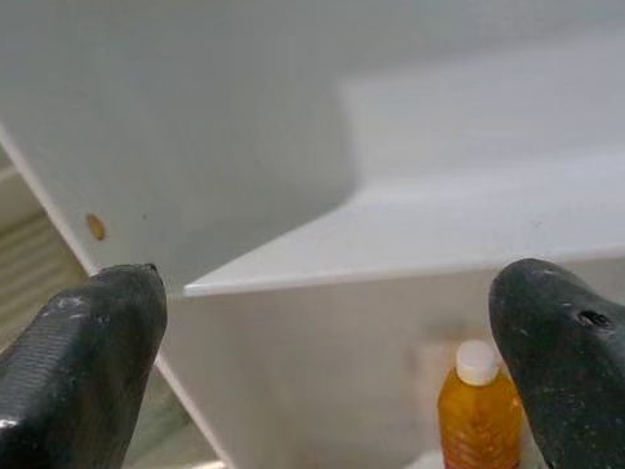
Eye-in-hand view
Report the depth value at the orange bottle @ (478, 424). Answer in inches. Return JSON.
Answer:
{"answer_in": 15.6}
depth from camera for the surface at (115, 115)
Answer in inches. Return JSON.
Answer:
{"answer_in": 11.6}
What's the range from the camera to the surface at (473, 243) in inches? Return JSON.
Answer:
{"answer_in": 10.9}
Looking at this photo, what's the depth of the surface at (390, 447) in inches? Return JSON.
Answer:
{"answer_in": 19.5}
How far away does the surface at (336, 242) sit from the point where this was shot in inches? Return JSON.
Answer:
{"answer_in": 12.0}
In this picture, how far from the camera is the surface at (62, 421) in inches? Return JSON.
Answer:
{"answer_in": 2.3}
